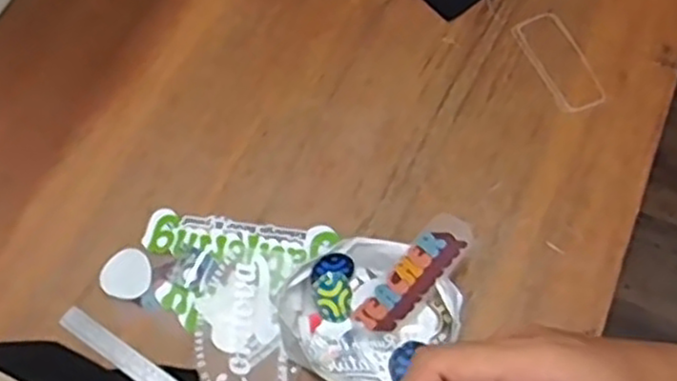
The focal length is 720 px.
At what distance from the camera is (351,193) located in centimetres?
88.4

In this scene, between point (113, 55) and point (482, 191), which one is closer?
point (482, 191)

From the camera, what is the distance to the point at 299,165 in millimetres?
903

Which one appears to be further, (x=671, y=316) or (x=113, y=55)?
(x=671, y=316)

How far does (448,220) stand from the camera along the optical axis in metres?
0.793

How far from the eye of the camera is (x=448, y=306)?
2.563 feet

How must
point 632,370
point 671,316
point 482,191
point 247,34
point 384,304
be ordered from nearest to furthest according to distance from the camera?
point 632,370, point 384,304, point 482,191, point 247,34, point 671,316

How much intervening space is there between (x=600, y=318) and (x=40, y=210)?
68.9cm

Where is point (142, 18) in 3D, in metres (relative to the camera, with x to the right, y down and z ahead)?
(-0.275, -0.242, 1.006)

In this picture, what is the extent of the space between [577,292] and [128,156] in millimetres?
578

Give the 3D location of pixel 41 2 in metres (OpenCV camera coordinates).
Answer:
(-0.438, -0.277, 1.054)

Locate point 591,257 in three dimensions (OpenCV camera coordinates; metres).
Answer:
(0.298, 0.079, 0.843)

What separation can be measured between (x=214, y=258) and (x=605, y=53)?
0.575 m

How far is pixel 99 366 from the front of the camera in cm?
80.5

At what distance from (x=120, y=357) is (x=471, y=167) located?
47.3 cm

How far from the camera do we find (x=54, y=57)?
1011 millimetres

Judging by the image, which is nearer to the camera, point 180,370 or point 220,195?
point 180,370

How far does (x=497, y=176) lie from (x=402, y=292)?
0.662 feet

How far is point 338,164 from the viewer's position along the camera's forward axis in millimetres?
903

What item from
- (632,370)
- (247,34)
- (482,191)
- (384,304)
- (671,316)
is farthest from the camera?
(671,316)

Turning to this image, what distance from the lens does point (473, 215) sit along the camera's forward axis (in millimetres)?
861

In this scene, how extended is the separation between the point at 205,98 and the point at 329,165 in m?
0.190

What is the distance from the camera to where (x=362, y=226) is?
868mm
